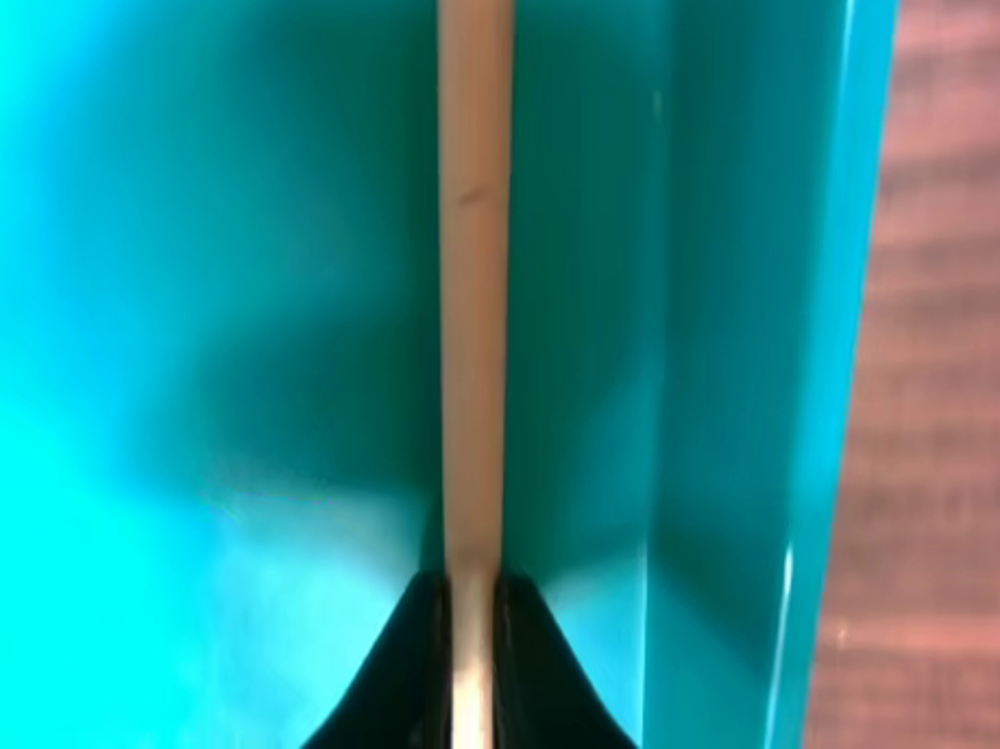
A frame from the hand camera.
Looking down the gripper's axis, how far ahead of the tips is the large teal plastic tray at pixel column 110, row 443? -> 0.010m
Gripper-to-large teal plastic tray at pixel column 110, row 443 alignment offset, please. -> left by 0.049m, up by 0.020m
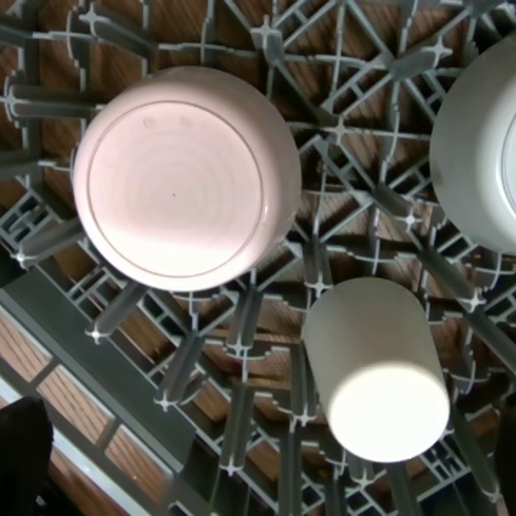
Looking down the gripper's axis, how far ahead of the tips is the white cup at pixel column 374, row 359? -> 0.099m
